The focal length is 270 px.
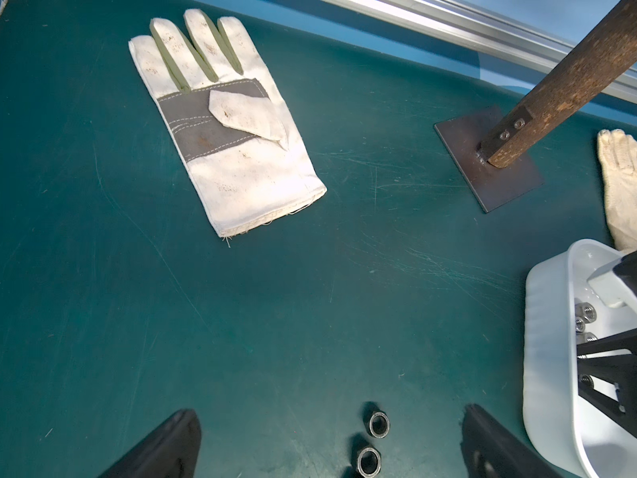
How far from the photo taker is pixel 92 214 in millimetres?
248

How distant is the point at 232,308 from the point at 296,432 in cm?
11.6

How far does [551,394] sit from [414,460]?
0.499 ft

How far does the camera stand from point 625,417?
210mm

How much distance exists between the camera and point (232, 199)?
0.28 metres

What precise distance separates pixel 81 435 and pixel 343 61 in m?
0.46

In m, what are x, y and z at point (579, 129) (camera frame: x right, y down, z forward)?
(0.460, -0.180, 0.460)

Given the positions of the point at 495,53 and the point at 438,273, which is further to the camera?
the point at 495,53

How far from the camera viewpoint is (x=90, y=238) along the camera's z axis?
0.793 ft

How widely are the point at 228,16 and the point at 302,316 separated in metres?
0.37

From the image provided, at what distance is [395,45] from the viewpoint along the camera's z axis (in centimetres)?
41.0

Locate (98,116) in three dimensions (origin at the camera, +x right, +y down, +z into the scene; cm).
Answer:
(-21.5, -11.2, 27.9)

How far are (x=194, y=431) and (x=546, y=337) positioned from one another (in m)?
0.35

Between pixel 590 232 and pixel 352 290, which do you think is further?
pixel 590 232

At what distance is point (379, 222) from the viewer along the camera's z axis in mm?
308

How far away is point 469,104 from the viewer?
16.15 inches

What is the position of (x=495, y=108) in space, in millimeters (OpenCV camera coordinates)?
(280, -192, 419)

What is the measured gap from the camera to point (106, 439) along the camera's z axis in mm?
200

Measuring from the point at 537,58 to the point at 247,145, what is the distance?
16.48 inches

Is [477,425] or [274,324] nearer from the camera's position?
[477,425]

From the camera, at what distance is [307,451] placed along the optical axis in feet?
0.73

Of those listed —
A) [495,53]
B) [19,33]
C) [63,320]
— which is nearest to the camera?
[63,320]

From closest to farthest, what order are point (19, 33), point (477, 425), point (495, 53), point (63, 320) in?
point (477, 425) → point (63, 320) → point (19, 33) → point (495, 53)
